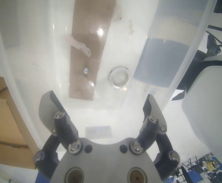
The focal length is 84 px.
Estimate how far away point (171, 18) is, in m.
0.143
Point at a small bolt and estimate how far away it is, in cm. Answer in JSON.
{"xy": [85, 70], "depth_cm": 17.7}
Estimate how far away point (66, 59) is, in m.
0.164
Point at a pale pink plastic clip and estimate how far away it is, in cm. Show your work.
Position in the image: (80, 46)
Endpoints: (64, 36), (90, 53)
Apparent span = √((90 - 64)² + (53 - 36)²) = 31 px
Real span ≈ 5.4 cm
Distance from the camera = focal length × real span / apparent span = 84 × 5.4 / 31 = 14.6 cm
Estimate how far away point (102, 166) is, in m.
0.050
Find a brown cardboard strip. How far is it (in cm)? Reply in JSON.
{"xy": [90, 43], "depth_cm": 15.4}
